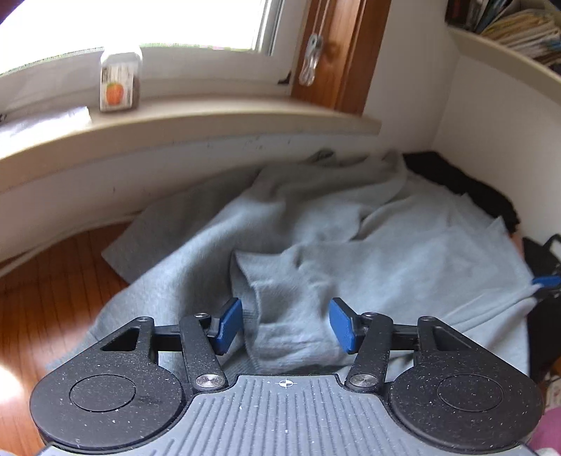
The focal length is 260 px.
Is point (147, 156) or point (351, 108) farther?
point (351, 108)

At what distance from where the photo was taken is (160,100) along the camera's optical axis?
0.252m

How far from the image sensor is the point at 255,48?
1.134 feet

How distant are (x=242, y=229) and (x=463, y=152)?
91.6 centimetres

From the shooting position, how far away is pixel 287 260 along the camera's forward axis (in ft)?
0.738

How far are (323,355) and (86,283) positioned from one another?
7.72 inches

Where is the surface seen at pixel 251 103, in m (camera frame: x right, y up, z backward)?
(-0.046, 0.169, -0.290)

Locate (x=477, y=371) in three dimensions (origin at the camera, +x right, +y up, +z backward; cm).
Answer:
(5.3, -3.7, -5.2)

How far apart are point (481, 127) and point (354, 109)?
64.8 cm

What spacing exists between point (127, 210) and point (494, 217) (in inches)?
28.50

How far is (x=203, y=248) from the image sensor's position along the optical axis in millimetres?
170

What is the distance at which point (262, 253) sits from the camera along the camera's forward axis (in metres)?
0.218

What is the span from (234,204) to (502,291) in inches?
14.14

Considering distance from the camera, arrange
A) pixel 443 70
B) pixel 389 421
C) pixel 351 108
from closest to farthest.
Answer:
1. pixel 389 421
2. pixel 351 108
3. pixel 443 70

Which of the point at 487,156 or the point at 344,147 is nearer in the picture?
the point at 344,147

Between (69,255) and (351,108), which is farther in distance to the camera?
(351,108)

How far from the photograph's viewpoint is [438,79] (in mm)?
591

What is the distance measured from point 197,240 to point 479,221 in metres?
0.538

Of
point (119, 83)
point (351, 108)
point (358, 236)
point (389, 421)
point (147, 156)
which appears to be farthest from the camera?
point (351, 108)

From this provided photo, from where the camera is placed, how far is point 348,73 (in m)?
0.343

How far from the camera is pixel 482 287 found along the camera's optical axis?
26.4cm

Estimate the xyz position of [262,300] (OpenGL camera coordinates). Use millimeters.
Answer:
(-19, -41, -179)

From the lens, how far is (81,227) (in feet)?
0.693
